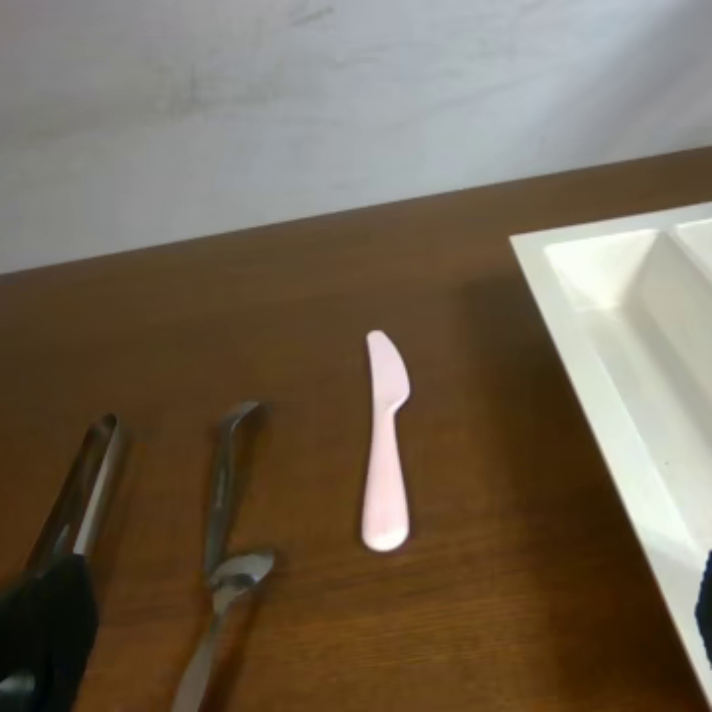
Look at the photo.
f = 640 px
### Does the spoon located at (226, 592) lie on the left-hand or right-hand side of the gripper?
Left, I think.

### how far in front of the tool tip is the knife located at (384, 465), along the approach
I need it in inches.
Roughly 8.0 inches.

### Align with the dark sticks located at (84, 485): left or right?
The dark sticks located at (84, 485)? left.

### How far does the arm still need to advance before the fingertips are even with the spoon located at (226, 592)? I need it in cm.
Approximately 13.9 centimetres.

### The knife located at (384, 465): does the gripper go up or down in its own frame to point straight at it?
To aim directly at the knife located at (384, 465), the end effector must shift, in its own frame, down.

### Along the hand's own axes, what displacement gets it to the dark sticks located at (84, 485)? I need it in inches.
Move 6.9 inches to the left, 5.8 inches down and 8.5 inches forward.

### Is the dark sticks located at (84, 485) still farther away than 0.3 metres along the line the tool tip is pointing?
no

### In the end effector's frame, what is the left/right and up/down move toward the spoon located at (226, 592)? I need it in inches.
To center the spoon located at (226, 592) on the tool axis, the gripper moves 3.1 inches to the left and 5.8 inches down.

